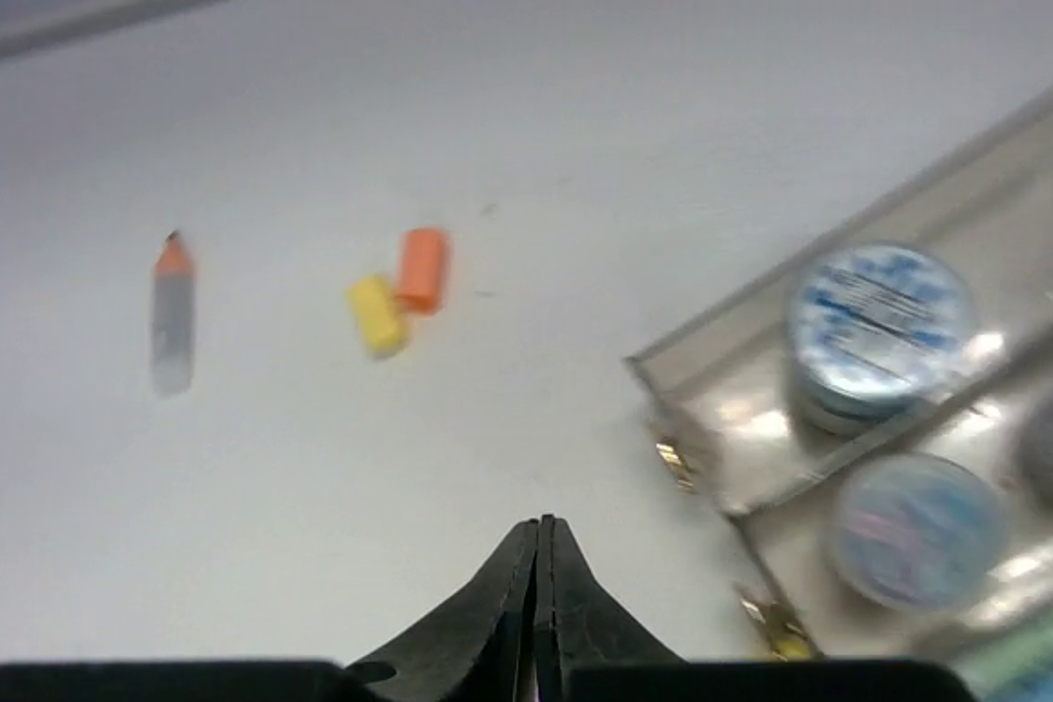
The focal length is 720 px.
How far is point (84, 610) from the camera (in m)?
0.42
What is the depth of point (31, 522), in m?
0.45
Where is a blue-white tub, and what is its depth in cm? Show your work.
Pixel: (873, 328)
Opposite edges: (791, 349), (972, 310)
Size in the image = √((972 − 791)² + (349 − 310)²) = 185 px
True size ≈ 6.3 cm
Depth = focal length × true size ÷ size in the image = 720 × 6.3 ÷ 185 = 24.5 cm
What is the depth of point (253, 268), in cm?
43.6
